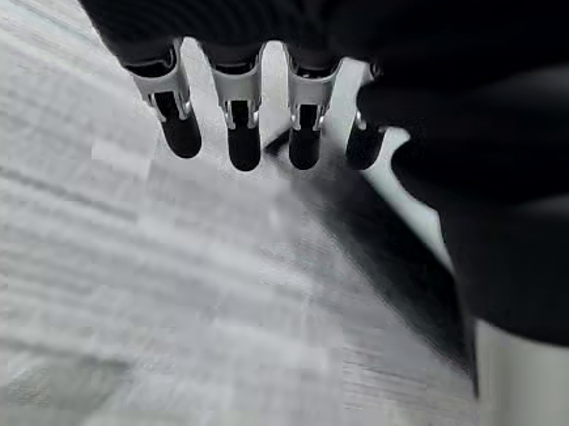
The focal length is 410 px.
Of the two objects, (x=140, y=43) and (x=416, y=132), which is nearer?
(x=416, y=132)

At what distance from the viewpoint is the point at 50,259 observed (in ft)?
1.43

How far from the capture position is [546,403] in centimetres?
7.2

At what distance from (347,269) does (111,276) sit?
0.42 meters

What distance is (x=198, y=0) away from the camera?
0.253 ft

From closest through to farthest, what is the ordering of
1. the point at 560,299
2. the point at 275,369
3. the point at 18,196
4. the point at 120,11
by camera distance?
the point at 560,299, the point at 120,11, the point at 18,196, the point at 275,369

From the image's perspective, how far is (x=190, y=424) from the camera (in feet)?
1.43

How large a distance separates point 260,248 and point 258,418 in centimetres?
25.0

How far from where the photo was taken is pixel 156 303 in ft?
1.60

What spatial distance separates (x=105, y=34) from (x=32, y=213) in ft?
1.42

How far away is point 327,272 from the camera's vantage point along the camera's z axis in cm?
70.6

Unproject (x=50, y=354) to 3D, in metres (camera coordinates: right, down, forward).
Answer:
(-0.232, 0.141, 0.388)

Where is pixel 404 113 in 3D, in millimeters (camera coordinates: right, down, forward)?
(19, -16, 67)

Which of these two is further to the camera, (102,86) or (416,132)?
(102,86)

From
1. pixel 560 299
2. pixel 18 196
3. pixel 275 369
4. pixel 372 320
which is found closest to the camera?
pixel 560 299

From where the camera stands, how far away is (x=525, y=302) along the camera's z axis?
0.07 m

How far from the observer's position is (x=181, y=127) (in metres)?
0.15

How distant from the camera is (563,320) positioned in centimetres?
6.4

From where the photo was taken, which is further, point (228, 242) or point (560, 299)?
point (228, 242)

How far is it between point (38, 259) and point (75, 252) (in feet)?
0.12

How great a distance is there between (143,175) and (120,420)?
0.32 metres

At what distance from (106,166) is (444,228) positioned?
544 mm

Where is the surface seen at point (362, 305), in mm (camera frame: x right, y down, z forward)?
(138, 164, 718)
